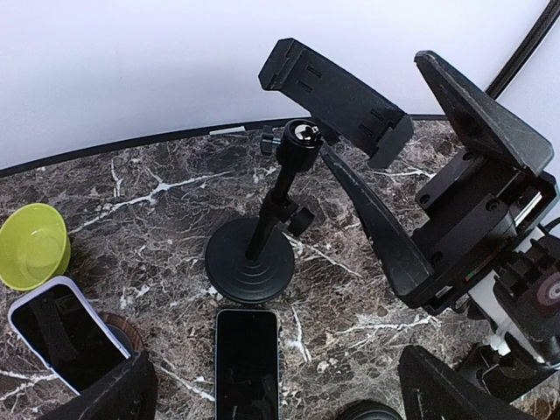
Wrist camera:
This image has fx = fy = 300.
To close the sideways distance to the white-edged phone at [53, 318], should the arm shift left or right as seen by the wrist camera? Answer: Left.
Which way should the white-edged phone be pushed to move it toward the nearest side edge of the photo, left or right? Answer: Left.
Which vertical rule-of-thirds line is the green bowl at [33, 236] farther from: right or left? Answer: Right.
